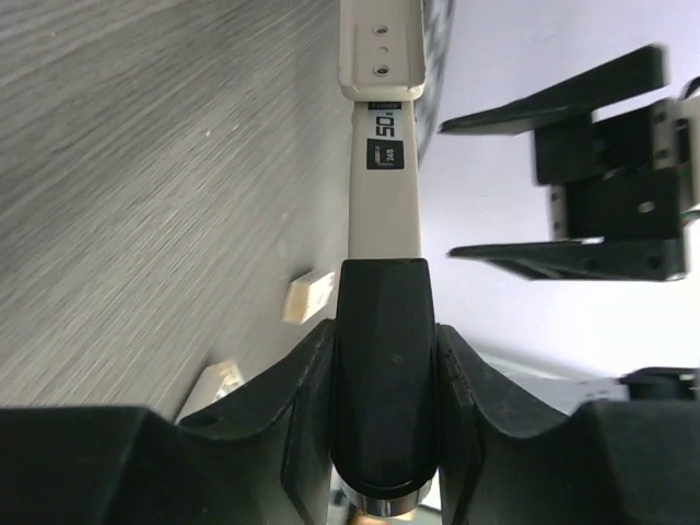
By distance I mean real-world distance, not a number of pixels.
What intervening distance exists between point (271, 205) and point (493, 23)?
16.79 inches

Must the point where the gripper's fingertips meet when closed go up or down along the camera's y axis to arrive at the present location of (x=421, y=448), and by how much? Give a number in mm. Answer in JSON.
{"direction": "down", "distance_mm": 24}

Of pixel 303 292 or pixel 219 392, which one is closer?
pixel 219 392

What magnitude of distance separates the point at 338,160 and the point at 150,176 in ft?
0.796

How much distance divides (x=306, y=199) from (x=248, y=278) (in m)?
0.090

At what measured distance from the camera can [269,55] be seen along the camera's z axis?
0.231 meters

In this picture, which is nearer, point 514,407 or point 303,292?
point 514,407

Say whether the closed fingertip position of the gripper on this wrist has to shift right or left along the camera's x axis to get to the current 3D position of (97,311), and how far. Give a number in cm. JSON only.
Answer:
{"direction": "left", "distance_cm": 9.4}

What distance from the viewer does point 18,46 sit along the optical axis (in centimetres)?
11.4

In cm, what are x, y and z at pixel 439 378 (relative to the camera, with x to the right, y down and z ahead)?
(1.7, 2.2, 8.8)

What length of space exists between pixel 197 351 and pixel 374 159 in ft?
0.482

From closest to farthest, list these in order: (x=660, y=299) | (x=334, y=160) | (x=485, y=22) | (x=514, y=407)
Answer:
(x=514, y=407) → (x=334, y=160) → (x=485, y=22) → (x=660, y=299)

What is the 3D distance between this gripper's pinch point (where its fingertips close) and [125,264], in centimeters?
9.4

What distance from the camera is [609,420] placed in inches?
1.23

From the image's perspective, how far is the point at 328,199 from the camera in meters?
0.403

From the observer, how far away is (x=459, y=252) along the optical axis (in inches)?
11.25

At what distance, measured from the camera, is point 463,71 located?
60.0 centimetres

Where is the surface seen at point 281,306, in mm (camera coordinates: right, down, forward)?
(-50, 33, 356)

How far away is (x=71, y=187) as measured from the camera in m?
0.140

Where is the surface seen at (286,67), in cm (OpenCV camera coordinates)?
(-3.3, -10.3, 25.2)

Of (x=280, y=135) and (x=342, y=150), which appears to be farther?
(x=342, y=150)

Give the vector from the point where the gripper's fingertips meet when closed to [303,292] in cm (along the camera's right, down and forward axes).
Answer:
(-4.4, 0.3, 20.0)

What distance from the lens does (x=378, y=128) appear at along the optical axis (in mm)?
155

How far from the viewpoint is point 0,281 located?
0.414 ft

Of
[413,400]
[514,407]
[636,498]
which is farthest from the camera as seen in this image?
[413,400]

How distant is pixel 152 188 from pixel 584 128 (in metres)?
0.251

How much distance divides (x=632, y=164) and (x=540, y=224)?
479mm
